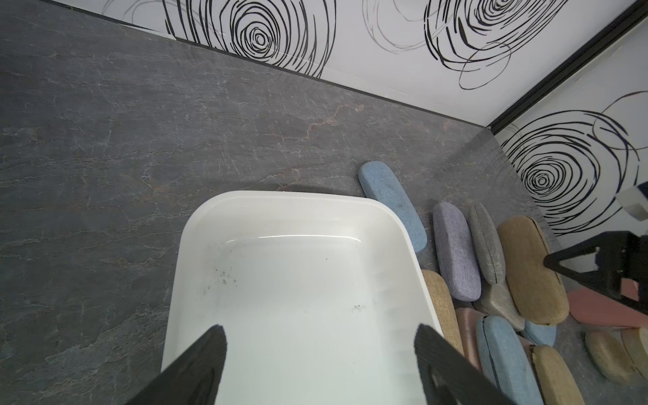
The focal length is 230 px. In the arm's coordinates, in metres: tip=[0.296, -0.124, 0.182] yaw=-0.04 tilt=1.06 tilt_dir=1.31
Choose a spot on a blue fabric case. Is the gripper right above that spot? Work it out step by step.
Blue fabric case: pixel (379, 182)
Going straight down, the gripper lands at: (258, 344)
Error right in the image: about 0.158 m
Error up in the image: about 0.217 m
Image right, in the arm's axes = (cos(yaw), sin(yaw)) = (cos(-0.04), sin(-0.04)) = (0.999, -0.040)
Image up, in the arm's axes = (-sin(yaw), cos(yaw)) = (0.040, 0.999)
Move = error right * image right + error up * image up = 0.158 * (0.999, -0.040) + 0.217 * (0.040, 0.999) = (0.167, 0.210) m
Target = tip + move = (0.296, -0.124) + (0.167, 0.210) = (0.463, 0.086) m
Length of the move = sqrt(0.167^2 + 0.210^2) = 0.268 m
Lined up (within 0.02 m)? 0.268 >= 0.02, so no
